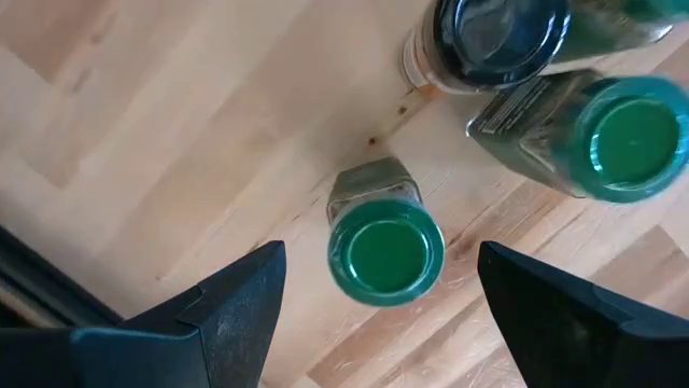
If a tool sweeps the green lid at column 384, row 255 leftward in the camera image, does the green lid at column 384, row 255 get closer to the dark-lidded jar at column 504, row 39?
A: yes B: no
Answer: B
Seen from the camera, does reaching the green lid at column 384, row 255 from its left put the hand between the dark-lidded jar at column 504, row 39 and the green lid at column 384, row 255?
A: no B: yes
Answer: A
